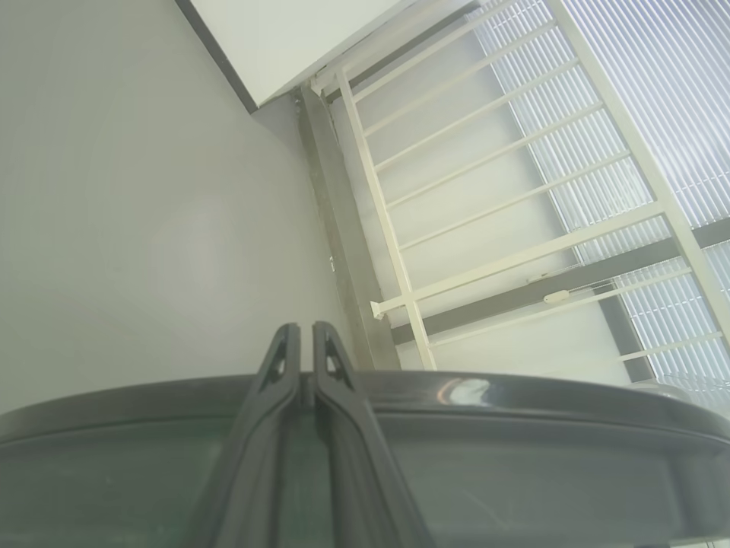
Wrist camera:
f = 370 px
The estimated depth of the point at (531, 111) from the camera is 1.307 m.
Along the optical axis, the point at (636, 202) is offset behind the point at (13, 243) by 0.653 m.
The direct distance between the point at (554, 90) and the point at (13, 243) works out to 1.489 m.
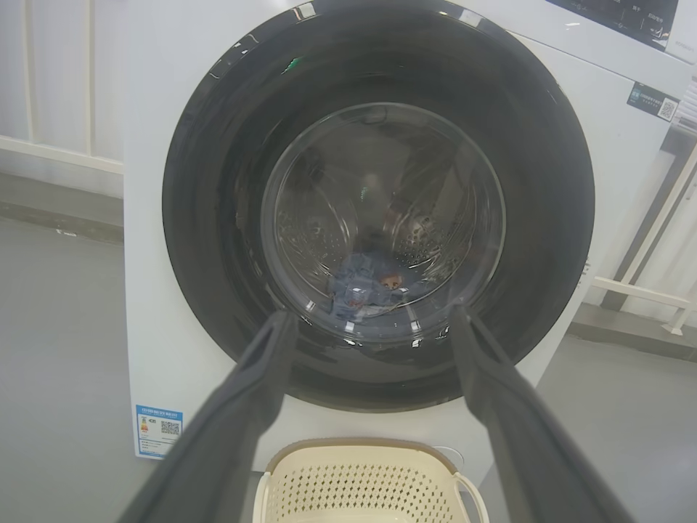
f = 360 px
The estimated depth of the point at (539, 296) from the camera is 0.418 m.
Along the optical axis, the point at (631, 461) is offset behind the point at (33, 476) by 0.253 m.
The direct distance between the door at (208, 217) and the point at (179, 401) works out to 0.291 m.
